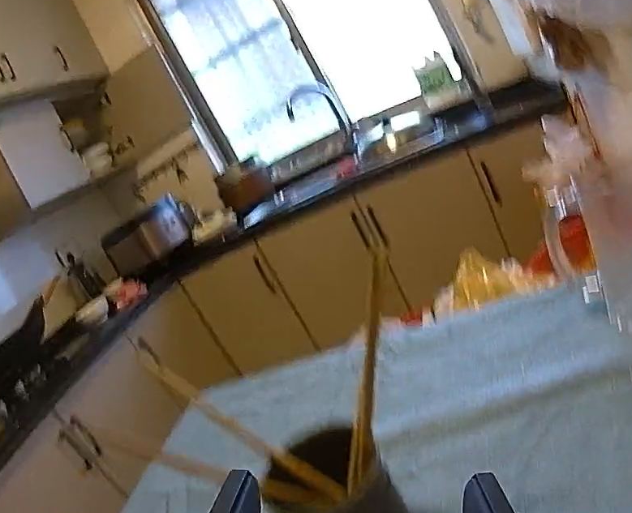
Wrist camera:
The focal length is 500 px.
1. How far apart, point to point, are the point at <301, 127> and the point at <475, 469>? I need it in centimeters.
198.0 cm.
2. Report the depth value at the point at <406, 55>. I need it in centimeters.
192.8 cm.
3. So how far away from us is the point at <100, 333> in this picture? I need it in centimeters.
143.8 cm.
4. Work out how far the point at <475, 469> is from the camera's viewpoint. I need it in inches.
13.8 in.
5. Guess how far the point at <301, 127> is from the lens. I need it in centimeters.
217.5 cm.
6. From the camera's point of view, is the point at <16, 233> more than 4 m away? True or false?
False.
